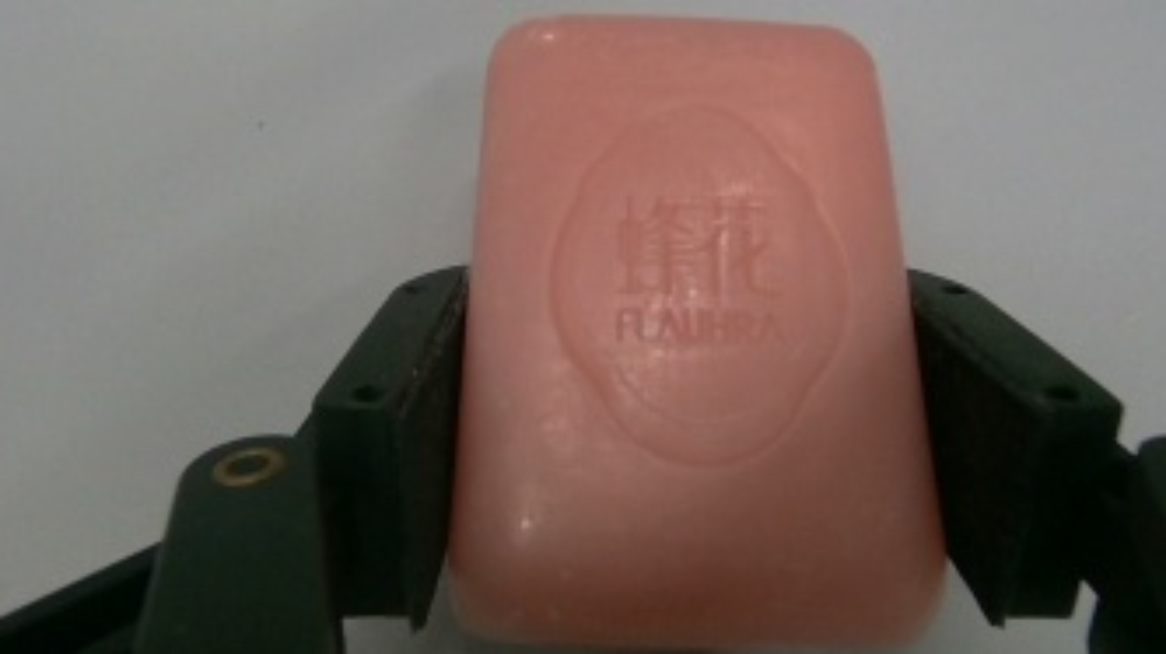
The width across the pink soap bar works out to 4.4 cm.
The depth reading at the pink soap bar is 6.8 cm.
